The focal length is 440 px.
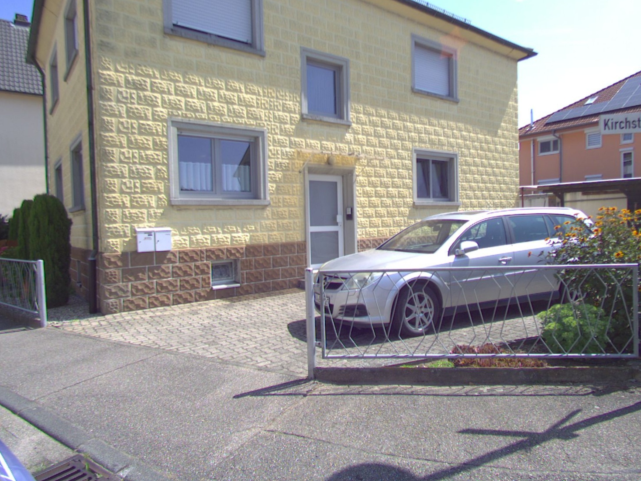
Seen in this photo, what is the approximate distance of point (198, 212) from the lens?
25.9ft

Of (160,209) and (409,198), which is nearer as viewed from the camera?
(160,209)

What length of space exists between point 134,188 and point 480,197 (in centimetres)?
960

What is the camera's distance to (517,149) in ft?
45.7

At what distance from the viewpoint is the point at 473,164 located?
12.6 m

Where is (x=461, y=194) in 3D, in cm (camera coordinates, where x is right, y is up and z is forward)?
(404, 128, 1229)

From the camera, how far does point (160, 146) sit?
24.6 ft

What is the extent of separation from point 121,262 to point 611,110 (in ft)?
22.4

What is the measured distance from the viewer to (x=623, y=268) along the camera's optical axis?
166 inches

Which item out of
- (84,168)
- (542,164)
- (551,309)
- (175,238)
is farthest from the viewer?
(542,164)

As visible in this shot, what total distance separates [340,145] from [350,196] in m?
1.14

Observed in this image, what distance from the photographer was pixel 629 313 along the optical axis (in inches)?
160

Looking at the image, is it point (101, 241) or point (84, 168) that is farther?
point (84, 168)

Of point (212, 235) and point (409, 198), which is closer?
point (212, 235)

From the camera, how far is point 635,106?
125 inches

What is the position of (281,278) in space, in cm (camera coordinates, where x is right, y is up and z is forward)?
(-78, -73, 884)

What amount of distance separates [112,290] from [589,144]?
2881 cm

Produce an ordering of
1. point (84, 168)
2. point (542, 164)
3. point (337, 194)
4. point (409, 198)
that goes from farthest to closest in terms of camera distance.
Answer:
1. point (542, 164)
2. point (409, 198)
3. point (337, 194)
4. point (84, 168)

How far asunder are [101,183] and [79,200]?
11.5 feet

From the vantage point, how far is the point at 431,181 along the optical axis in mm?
11837

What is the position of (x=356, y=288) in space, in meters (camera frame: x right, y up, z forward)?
(0.42, -0.54, 5.03)

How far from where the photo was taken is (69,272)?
8357 millimetres

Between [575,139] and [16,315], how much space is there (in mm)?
29909
